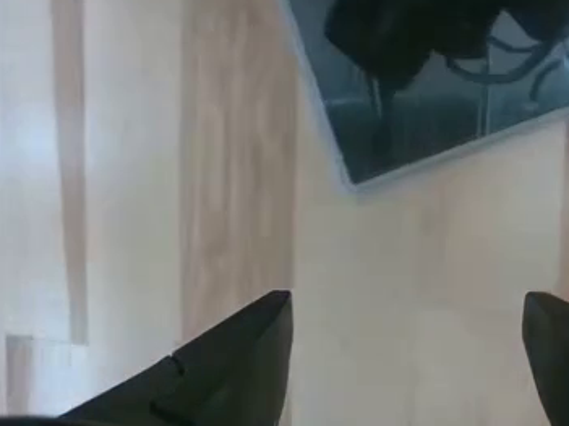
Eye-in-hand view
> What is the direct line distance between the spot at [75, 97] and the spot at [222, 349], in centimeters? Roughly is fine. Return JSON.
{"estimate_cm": 17}
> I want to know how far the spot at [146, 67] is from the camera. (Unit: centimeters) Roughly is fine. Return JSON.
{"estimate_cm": 21}
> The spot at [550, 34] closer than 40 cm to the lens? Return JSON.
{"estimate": true}
